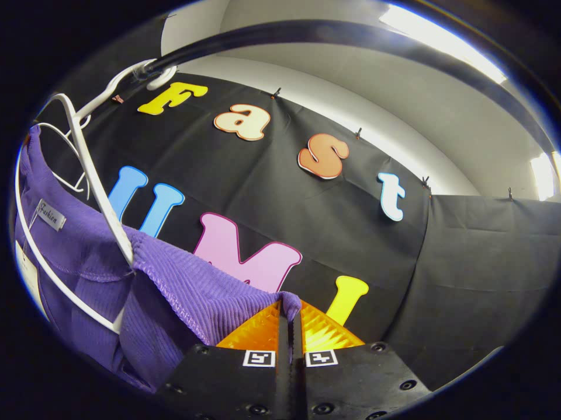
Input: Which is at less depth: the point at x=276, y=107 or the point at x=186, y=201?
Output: The point at x=186, y=201
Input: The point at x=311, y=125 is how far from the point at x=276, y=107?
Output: 8 in
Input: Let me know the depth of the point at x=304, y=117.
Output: 32 in
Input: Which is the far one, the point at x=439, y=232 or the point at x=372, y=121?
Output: The point at x=372, y=121
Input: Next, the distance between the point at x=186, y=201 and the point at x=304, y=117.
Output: 27 in
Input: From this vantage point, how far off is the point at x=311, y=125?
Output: 32 in
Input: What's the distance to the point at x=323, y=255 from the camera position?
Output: 22 in
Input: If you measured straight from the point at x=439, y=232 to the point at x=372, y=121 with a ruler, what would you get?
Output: 45 in
